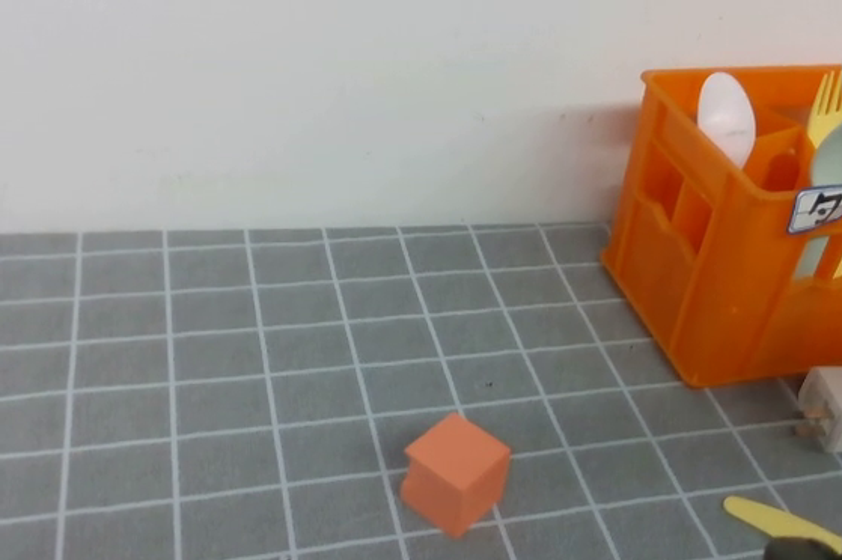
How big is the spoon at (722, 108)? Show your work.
Real span: about 4.2 cm
Edge pixels: (702, 88), (754, 140)
Apparent span = sqrt((754 - 702)^2 + (140 - 88)^2) = 74 px
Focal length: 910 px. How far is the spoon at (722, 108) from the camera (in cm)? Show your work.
Depth = focal length * real span / apparent span = 910 * 4.2 / 74 = 51.6 cm
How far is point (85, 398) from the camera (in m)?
0.492
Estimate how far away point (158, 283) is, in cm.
57.5
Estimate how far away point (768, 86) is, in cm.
57.7
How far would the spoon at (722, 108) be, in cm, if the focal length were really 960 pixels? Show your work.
Depth = focal length * real span / apparent span = 960 * 4.2 / 74 = 54.5 cm
